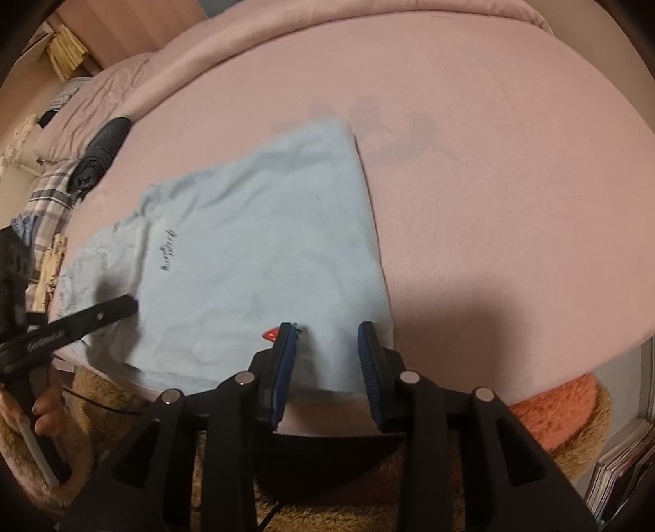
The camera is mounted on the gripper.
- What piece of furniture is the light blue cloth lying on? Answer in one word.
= Bed
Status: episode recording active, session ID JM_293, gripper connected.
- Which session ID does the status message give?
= JM_293
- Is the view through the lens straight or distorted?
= It is distorted, with a wide-angle lens curving the scene.
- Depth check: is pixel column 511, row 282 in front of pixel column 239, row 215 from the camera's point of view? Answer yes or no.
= yes
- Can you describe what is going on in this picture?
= A black two-fingered gripper is held over a light blue piece of fabric with small dark writing on it, with a small red item between the fingers. The fabric lies on a pink covering, and other folded or rolled cloth items sit toward the upper left. At the lower left, a hand is holding another black device.
